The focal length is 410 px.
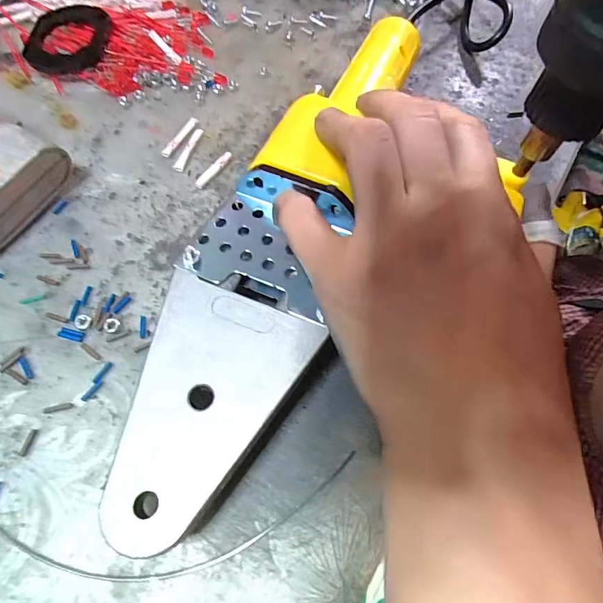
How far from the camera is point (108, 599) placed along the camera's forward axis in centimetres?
14.2

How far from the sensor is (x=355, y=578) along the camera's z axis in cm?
15.0

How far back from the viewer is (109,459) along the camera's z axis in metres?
0.162

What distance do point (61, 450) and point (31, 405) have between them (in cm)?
2.4

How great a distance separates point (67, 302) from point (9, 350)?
1.19 inches

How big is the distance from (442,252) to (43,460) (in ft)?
0.549

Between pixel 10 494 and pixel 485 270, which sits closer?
pixel 485 270

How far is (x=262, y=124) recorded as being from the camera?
24.9 centimetres

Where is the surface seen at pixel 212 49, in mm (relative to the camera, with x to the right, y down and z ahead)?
(-60, -170, 274)

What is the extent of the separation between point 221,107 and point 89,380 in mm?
177

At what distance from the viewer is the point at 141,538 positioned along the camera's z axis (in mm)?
126

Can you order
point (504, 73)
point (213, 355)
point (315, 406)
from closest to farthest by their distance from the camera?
point (213, 355) < point (315, 406) < point (504, 73)

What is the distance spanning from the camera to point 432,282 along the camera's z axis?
0.422 ft

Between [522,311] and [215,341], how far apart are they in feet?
0.344

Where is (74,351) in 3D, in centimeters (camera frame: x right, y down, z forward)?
(-9.9, 2.2, 17.9)

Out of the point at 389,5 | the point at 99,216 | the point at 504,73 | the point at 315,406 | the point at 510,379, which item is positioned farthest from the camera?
the point at 389,5

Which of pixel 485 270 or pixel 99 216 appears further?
pixel 99 216

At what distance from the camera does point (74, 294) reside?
192 millimetres

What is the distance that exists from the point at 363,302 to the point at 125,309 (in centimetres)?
11.7

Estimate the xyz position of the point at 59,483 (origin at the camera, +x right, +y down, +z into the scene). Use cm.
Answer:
(-9.3, 7.0, 15.7)

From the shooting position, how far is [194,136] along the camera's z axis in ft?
0.775

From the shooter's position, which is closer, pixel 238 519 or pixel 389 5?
pixel 238 519

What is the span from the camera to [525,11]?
317 mm
